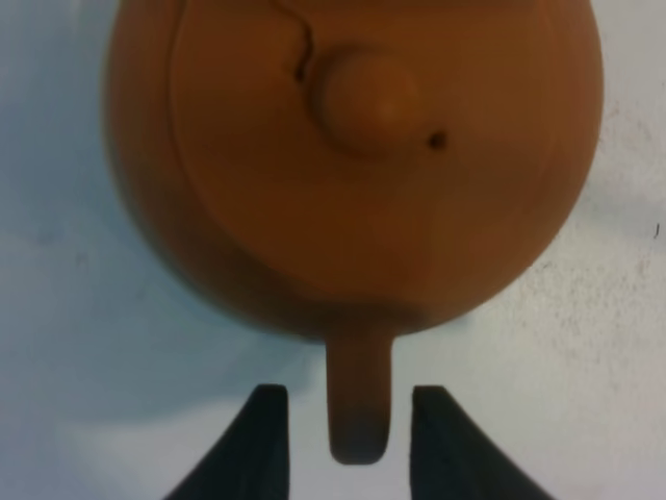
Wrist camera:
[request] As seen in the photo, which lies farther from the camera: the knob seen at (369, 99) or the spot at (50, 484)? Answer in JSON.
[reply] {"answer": "spot at (50, 484)"}
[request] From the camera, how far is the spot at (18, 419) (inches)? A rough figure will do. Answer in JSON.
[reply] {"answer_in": 6}
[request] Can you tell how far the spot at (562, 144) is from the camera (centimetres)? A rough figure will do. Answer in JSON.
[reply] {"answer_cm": 10}
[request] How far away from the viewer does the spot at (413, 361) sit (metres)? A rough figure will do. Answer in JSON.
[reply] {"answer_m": 0.17}
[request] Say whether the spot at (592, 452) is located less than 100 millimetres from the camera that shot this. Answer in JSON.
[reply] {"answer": false}
